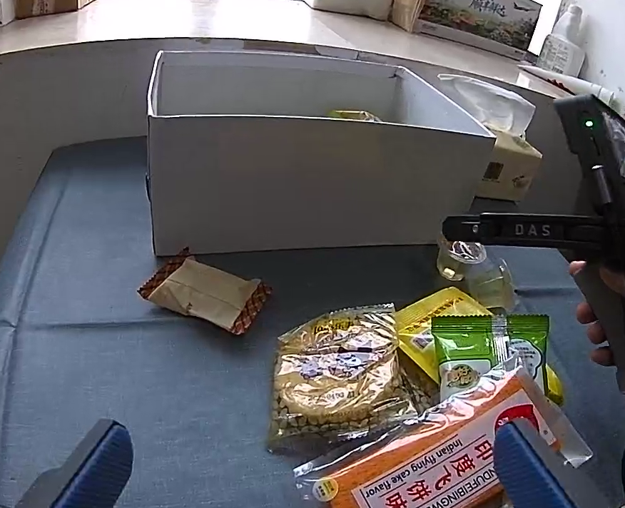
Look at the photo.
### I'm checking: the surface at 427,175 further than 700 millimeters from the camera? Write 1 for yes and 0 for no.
0

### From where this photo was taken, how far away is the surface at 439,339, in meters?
Somewhere near 0.265 meters.

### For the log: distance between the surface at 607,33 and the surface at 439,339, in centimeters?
82.2 centimeters

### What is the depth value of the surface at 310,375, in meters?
0.254 meters.

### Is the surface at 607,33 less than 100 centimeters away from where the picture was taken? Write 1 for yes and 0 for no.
1

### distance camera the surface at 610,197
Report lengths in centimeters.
It's roughly 21.1 centimeters from the lens.

